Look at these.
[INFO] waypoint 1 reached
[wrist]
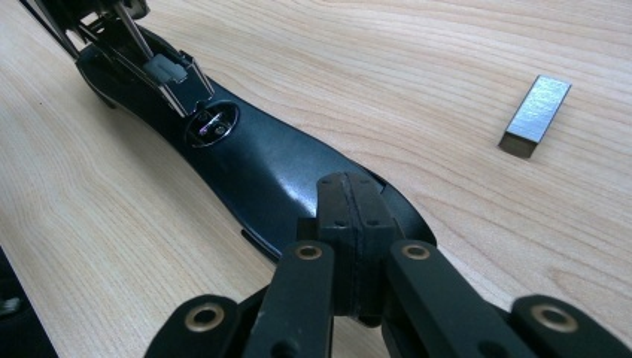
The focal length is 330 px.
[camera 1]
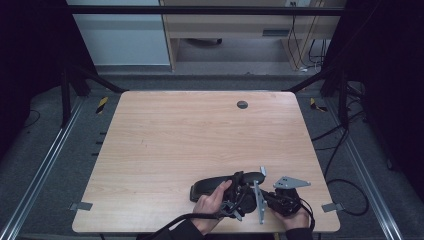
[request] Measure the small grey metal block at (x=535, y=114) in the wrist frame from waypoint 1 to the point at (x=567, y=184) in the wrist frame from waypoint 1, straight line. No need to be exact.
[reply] 3 cm
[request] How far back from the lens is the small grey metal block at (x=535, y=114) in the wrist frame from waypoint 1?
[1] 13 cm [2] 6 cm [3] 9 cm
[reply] 1
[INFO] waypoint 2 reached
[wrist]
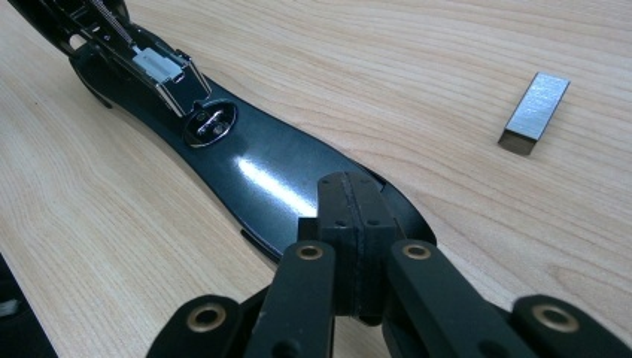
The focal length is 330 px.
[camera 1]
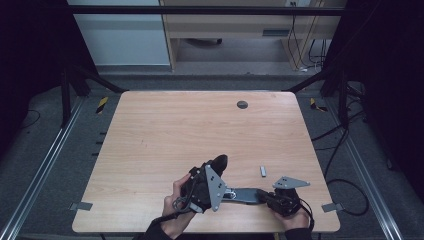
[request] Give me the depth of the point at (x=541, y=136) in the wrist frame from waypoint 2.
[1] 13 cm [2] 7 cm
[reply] 1
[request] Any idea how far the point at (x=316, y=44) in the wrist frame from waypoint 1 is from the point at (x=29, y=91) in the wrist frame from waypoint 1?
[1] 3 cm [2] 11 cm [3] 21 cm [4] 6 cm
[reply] 3
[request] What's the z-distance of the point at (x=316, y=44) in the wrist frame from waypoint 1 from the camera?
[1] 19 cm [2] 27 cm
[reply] 1
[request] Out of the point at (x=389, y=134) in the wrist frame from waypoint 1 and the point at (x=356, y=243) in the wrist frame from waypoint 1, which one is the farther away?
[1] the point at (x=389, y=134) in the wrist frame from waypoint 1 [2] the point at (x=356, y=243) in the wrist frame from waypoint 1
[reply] 1
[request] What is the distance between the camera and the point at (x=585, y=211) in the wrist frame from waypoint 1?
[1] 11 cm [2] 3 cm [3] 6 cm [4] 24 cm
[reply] 1
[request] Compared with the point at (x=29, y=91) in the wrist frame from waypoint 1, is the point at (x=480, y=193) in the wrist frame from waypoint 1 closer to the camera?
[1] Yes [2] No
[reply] 1
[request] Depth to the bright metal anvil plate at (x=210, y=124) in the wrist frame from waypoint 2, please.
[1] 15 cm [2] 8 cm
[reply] 1
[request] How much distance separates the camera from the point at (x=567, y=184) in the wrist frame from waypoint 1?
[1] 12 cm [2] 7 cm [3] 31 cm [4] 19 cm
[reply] 1
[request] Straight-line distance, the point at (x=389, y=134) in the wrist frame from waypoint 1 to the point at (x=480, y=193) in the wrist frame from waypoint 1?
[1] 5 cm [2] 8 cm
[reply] 1
